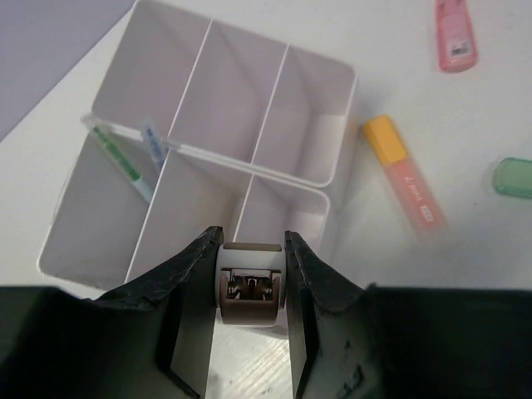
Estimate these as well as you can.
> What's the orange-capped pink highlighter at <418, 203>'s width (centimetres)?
around 2.2 cm
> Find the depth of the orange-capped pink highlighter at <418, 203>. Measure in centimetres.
around 24.4 cm
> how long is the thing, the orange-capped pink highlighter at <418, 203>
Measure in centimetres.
around 9.9 cm
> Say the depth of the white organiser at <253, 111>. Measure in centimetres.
around 30.1 cm
